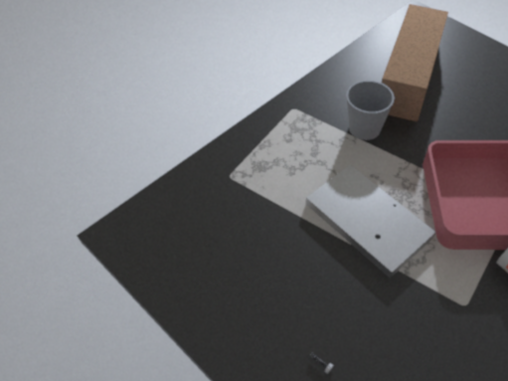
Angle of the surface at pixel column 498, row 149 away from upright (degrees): 0
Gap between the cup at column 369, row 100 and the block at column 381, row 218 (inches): 3
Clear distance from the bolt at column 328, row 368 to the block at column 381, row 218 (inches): 7
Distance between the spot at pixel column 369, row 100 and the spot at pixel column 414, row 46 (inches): 6
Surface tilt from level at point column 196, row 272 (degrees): 0
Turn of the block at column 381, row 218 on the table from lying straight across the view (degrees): 50
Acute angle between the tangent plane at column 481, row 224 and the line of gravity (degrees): 90
